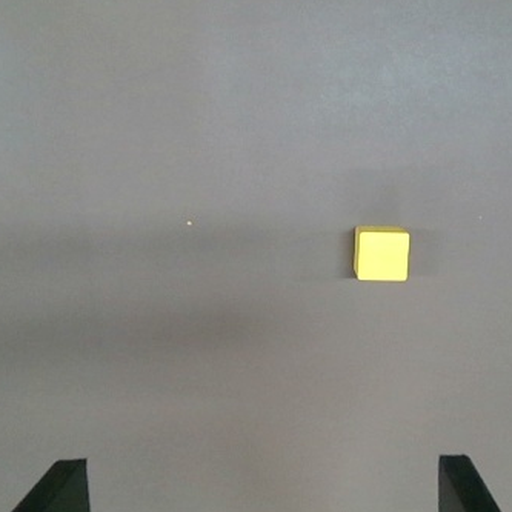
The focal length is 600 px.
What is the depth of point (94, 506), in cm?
70.7
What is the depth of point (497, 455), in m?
0.691
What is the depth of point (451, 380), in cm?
67.4
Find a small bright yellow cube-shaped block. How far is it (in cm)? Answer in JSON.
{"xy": [380, 245], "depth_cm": 59.7}
